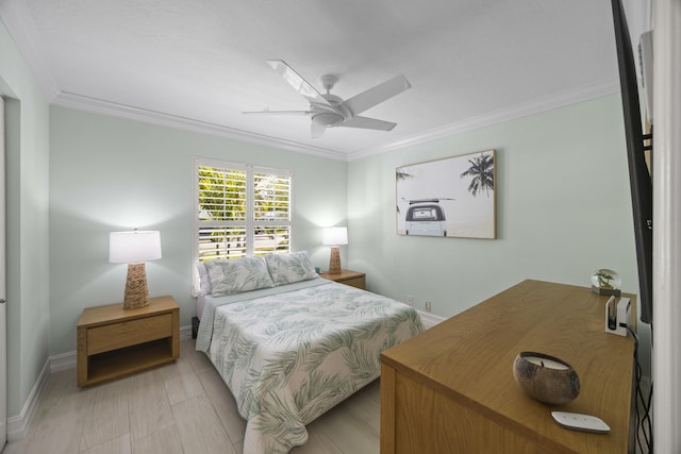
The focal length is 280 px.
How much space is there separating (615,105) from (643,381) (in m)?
2.07

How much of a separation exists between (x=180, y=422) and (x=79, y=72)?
2679 mm

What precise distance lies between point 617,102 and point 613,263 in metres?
1.30

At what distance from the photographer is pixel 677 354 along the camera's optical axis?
12.8 inches

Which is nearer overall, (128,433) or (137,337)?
(128,433)

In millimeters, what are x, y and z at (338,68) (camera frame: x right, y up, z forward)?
(-12, 1160, 2035)

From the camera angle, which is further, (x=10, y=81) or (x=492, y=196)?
(x=492, y=196)

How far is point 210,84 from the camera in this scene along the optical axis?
230cm

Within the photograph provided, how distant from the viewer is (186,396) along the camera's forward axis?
2139 millimetres

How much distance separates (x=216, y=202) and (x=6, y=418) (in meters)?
2.27

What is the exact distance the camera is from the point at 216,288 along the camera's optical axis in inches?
112

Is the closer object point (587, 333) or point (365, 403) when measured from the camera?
point (587, 333)

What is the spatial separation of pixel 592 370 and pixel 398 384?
23.6 inches

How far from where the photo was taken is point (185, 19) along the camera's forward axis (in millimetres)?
1581

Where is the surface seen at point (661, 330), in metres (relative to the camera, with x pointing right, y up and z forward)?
(0.39, -0.12, 0.33)

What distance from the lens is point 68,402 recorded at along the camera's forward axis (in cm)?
205

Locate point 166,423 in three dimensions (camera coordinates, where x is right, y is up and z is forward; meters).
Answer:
(-1.17, -1.32, 1.86)

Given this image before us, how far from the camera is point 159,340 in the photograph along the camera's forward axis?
287cm

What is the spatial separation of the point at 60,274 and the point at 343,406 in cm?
273

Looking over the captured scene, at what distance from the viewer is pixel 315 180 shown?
4.25m

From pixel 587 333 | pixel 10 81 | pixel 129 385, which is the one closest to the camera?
pixel 587 333

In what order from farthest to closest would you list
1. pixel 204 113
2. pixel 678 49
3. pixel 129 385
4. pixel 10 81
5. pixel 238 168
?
pixel 238 168
pixel 204 113
pixel 129 385
pixel 10 81
pixel 678 49

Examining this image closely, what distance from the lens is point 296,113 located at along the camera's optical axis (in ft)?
6.63
